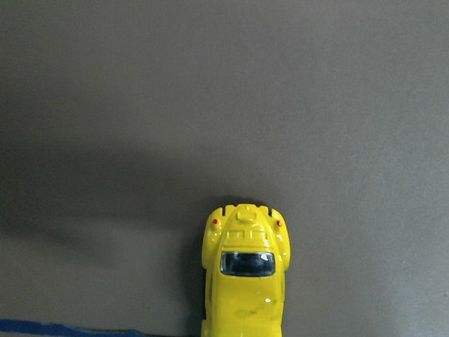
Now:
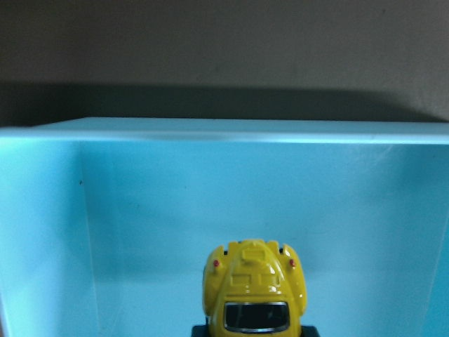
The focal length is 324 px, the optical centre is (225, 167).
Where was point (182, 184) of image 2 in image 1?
out of view
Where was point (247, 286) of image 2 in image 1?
moved
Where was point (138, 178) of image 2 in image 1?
out of view
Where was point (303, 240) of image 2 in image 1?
out of view
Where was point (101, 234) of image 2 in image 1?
out of view
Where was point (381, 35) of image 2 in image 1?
out of view
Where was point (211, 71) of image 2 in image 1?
out of view
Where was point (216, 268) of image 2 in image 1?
moved
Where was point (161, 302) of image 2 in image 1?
out of view
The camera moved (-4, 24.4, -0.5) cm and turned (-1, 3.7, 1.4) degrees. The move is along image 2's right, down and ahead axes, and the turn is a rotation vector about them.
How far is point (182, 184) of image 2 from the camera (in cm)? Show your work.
In image 1: out of view, so can't triangulate
Estimated depth ≈ 25.3 cm
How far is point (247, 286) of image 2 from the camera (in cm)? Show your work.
In image 1: it moved, so can't triangulate
Estimated depth ≈ 13.0 cm
